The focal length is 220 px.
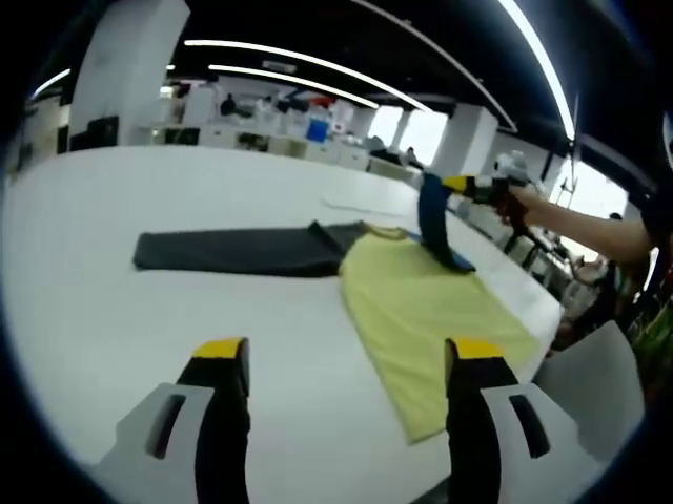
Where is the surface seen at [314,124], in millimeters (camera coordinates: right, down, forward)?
(-333, -1370, 2200)

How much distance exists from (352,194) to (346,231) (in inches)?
11.97

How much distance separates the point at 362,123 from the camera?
5886 millimetres

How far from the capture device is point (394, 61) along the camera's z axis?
3162 millimetres

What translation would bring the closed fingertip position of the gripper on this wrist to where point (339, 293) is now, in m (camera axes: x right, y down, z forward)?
(-0.005, 0.010, 0.167)

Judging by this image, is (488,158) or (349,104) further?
(349,104)

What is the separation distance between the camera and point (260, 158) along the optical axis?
0.843 metres

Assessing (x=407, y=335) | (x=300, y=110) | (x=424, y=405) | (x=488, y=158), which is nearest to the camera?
(x=424, y=405)

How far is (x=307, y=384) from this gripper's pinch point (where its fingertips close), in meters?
0.089

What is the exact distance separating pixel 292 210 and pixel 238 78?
6.658m

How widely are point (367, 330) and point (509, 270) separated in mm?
661

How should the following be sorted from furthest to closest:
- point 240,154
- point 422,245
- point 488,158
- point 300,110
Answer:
point 300,110 > point 488,158 > point 240,154 > point 422,245

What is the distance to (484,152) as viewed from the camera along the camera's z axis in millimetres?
3647

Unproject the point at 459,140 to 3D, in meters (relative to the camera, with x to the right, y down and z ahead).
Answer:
(2.284, -2.157, 3.683)

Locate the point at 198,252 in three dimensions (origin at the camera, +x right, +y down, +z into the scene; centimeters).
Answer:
(-20.3, 0.7, 26.2)

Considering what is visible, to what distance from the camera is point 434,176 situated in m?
0.393

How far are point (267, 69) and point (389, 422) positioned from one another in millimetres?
6784

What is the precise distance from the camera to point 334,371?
19.0 centimetres

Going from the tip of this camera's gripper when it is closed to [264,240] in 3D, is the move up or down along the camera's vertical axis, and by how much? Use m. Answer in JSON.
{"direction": "up", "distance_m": 0.061}

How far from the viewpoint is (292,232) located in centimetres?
39.1

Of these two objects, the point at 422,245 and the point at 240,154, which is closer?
the point at 422,245

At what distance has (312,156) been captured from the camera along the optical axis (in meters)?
2.258

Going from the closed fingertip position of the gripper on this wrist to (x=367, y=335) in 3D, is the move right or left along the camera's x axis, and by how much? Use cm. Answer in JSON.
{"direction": "right", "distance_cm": 2.8}

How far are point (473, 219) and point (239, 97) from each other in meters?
6.664

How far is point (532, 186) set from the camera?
307mm

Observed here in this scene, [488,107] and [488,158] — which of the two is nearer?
[488,107]

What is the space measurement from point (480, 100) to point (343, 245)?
15.407ft
